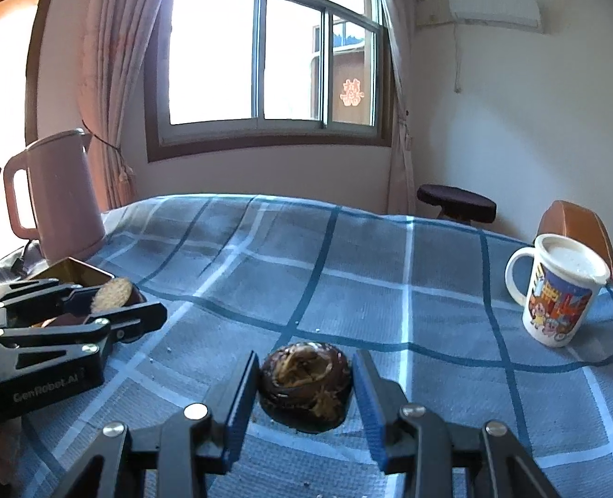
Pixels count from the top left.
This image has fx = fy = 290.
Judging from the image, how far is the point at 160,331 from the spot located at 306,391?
As the crow flies, the point at 160,331 to the spot located at 306,391 is 18.6 centimetres.

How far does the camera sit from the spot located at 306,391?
Seen from the camera, the spot located at 306,391 lies at a depth of 9.9 centimetres.

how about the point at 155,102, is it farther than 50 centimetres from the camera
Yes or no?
Yes

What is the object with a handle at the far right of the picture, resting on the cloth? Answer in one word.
Mug

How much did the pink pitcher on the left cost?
I can't tell its price from the photo.

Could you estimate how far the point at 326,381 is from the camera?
Relative to the camera, the point at 326,381 sits at a depth of 10.3 centimetres.

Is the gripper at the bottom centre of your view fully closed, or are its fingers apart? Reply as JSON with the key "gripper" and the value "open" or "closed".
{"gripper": "open"}

